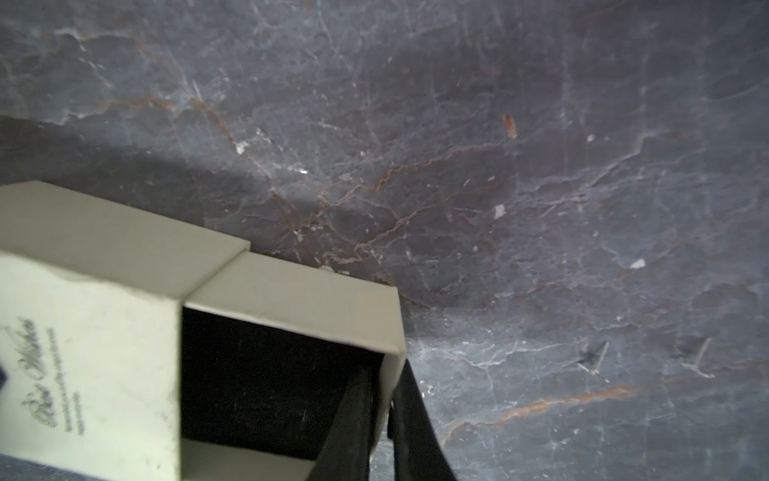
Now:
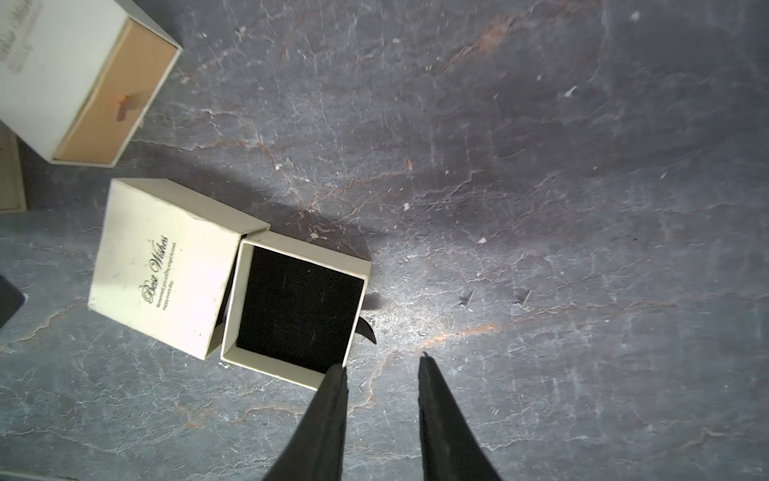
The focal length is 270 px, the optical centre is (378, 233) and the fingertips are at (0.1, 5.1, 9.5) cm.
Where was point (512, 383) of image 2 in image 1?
[642, 456]
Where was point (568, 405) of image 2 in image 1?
[721, 478]
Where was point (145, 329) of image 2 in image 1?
[62, 463]
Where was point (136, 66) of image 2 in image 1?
out of view
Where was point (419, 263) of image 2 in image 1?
[514, 305]
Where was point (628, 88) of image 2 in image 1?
out of view
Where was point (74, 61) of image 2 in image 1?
out of view
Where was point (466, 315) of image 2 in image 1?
[585, 377]
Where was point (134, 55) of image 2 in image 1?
out of view
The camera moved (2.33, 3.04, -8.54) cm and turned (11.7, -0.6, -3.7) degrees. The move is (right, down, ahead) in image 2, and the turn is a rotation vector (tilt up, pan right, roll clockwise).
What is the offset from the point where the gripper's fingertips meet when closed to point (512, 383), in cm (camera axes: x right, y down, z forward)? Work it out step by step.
Match in image 1: (642, 456)
Lens distortion: small
Corrected for the turn = (642, 456) rotated by (-11.7, 0.6, 3.7) degrees = (692, 597)
Disparity in y = 597 − 383 = 214 px
Pixels from centre = 597 − 233 = 364 px
Depth = (focal length × move down − pixels from centre × move ahead) ÷ disparity = (270 × 3.04 − 364 × (-8.54)) ÷ 214 = (820.8 − (-3108.56)) ÷ 214 = 3929.36 ÷ 214 = 18.4 cm
Right of the camera ≈ 9.2 cm
Down from the camera ≈ 9.6 cm
Offset = (right, down, depth) − fingertips = (9.2, 9.6, 18.4) − (0.1, 5.1, 9.5) = (9.1, 4.5, 8.9) cm
Between the fingers? no
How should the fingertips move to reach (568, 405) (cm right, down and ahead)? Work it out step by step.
Match in image 1: (721, 478)
Lens distortion: small
Corrected for the turn = (721, 478) rotated by (-11.7, 0.6, 3.7) degrees = (801, 641)
Disparity in y = 641 − 405 = 236 px
Pixels from centre = 641 − 233 = 408 px
Depth = (focal length × move down − pixels from centre × move ahead) ÷ disparity = (270 × 3.04 − 408 × (-8.54)) ÷ 236 = (820.8 − (-3484.32)) ÷ 236 = 4305.12 ÷ 236 = 18.2 cm
Right of the camera ≈ 12.9 cm
Down from the camera ≈ 10.9 cm
Offset = (right, down, depth) − fingertips = (12.9, 10.9, 18.2) − (0.1, 5.1, 9.5) = (12.8, 5.8, 8.7) cm
Between the fingers? no
